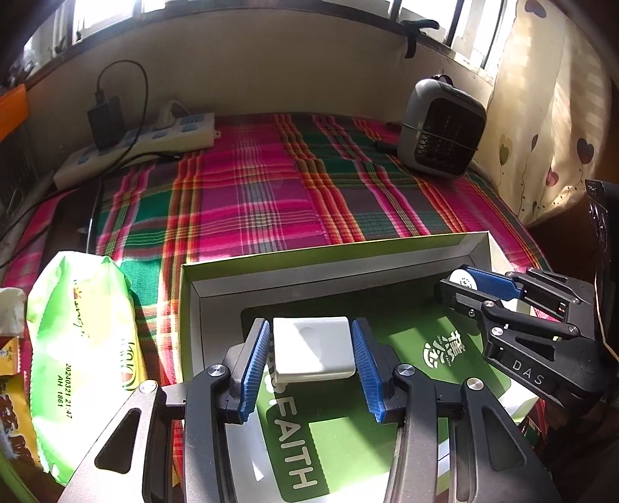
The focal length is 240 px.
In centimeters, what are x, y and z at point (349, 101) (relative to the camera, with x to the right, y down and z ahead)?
(7.5, -29.3, 35.6)

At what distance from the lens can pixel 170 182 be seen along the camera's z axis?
0.663ft

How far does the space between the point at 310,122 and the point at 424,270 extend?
29.8 centimetres

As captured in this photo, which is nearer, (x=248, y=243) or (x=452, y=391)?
(x=452, y=391)

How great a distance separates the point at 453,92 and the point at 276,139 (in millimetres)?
239

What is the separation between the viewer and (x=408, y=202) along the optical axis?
0.24 meters

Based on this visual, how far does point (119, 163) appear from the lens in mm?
207

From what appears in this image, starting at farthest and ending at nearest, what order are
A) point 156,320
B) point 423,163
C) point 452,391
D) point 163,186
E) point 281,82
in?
point 281,82, point 423,163, point 163,186, point 156,320, point 452,391

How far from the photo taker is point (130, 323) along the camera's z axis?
0.316 feet

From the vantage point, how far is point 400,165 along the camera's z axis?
0.960 ft

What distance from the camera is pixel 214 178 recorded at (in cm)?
21.4

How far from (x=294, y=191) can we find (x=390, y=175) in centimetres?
12.6

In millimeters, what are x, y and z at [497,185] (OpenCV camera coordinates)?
(446, -183, 408)

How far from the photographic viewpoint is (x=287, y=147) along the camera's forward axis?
0.27 m

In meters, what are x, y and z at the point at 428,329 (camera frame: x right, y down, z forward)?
(0.084, 0.047, 0.147)

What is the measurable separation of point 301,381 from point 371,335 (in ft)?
0.14

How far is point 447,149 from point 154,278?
13.73 inches

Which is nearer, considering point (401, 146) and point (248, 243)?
point (248, 243)

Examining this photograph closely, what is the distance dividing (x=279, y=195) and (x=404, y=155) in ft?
0.60

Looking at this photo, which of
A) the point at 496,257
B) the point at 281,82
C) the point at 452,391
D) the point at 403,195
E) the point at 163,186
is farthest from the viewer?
the point at 281,82

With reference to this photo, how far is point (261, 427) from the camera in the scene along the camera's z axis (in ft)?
0.33

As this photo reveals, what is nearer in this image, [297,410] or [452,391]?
[452,391]

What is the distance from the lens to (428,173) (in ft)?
0.93
